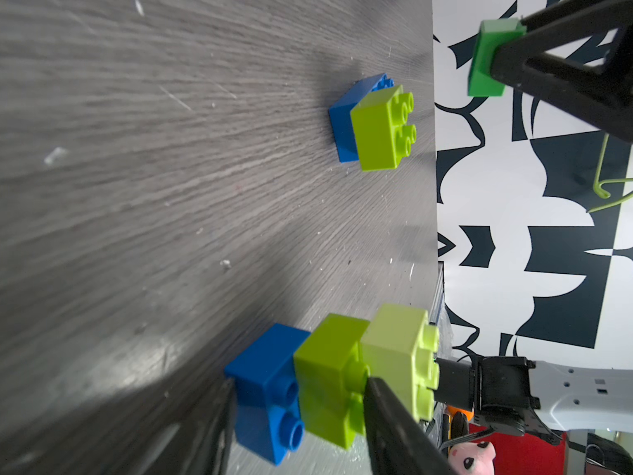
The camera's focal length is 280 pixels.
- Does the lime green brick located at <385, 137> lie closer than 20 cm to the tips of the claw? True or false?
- True
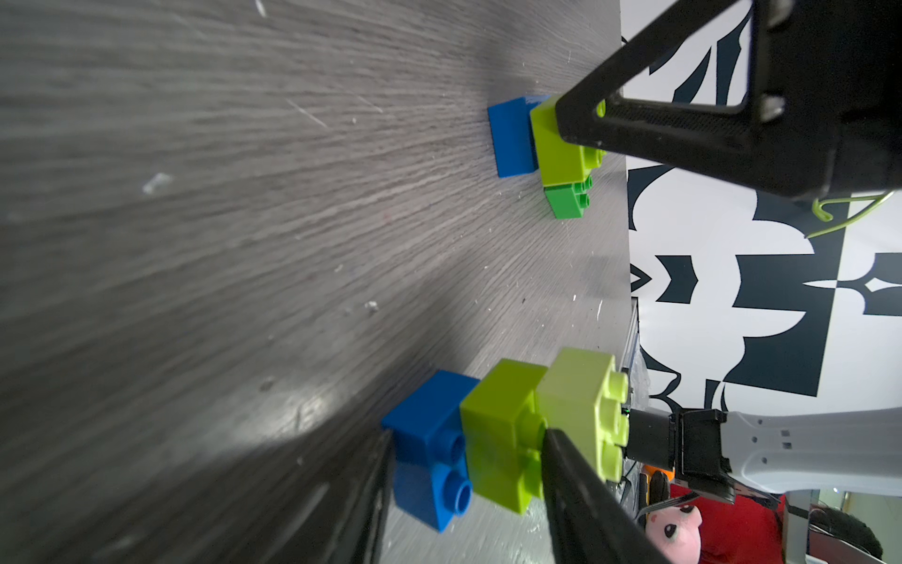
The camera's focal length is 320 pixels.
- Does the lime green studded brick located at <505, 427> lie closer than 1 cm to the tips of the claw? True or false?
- False
